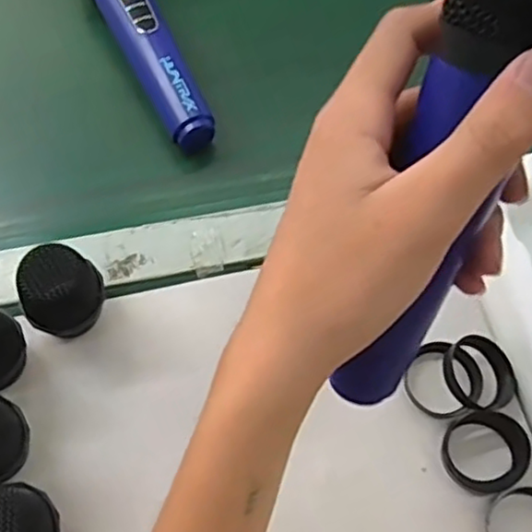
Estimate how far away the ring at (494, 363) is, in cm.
38.0
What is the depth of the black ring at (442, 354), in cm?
38.3
